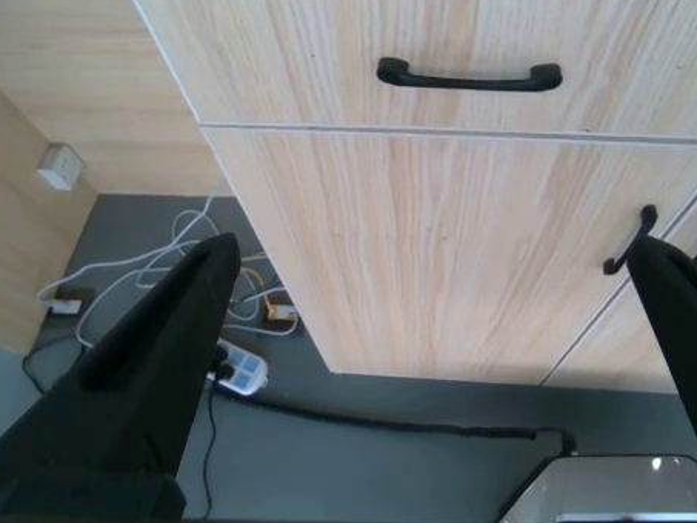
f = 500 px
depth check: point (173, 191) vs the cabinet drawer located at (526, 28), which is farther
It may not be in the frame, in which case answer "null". Point (173, 191)
